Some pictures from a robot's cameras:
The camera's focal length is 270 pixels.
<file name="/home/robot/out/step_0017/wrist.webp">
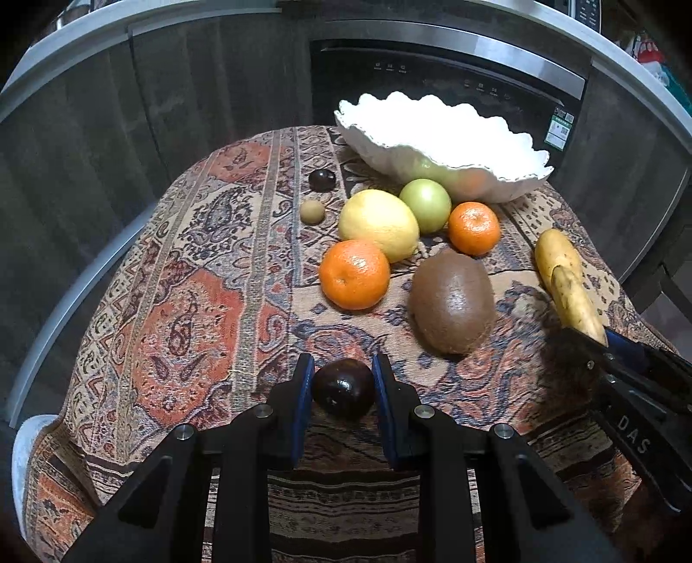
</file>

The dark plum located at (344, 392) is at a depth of 10.0 cm.
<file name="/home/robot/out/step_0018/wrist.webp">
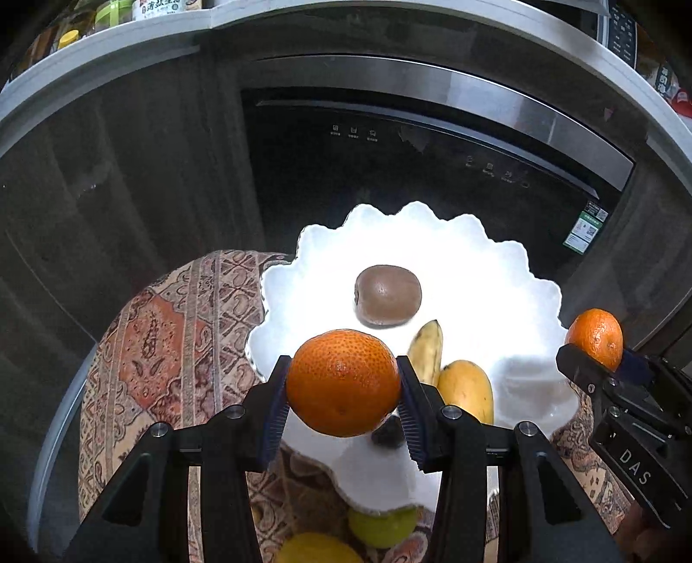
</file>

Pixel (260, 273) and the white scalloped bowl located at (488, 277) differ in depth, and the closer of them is the white scalloped bowl located at (488, 277).
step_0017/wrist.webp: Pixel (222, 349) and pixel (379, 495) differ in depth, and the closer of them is pixel (379, 495).
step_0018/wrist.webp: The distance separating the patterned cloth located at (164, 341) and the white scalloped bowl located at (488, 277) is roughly 35.7 cm.
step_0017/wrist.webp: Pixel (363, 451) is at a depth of 12.6 cm.
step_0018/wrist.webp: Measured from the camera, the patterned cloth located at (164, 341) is 23.8 cm away.
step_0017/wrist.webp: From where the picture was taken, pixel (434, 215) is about 20.8 cm away.
